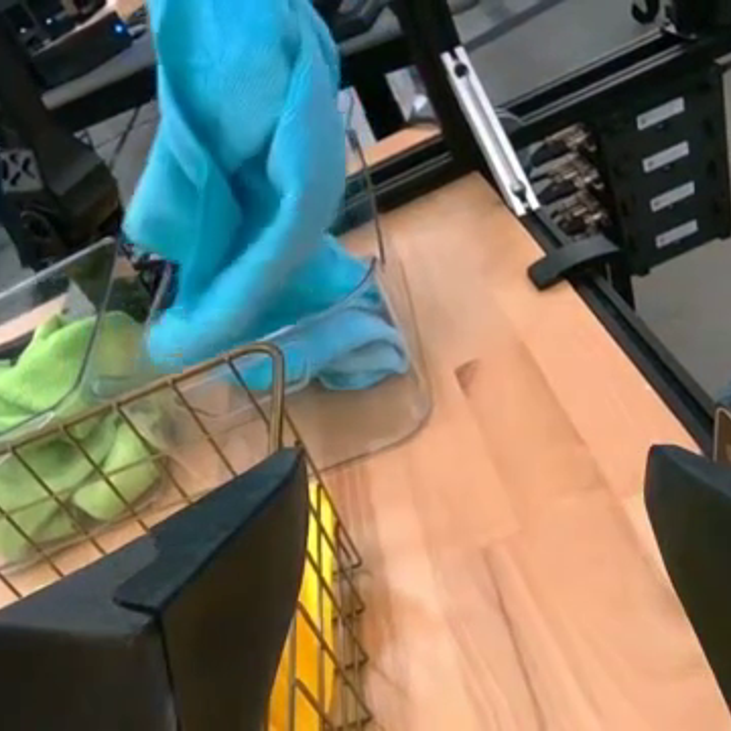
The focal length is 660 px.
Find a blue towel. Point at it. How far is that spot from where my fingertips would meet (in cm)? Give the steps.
Where the fingertips would meet: at (476, 487), depth: about 11.0 cm
Blue towel: at (238, 185), depth: about 35.7 cm
Ahead = object depth - fingertip depth = 35.7 - 11.0 = 24.7 cm
Right of the fingertips: about -10.6 cm
Down from the fingertips: about -12.1 cm
Total distance = sqrt(ahead^2 + right^2 + down^2) = sqrt(24.7^2 + (-10.6)^2 + (-12.1)^2) = 29.5 cm
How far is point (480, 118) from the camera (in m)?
0.53
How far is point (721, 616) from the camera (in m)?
0.08
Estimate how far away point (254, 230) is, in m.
0.37
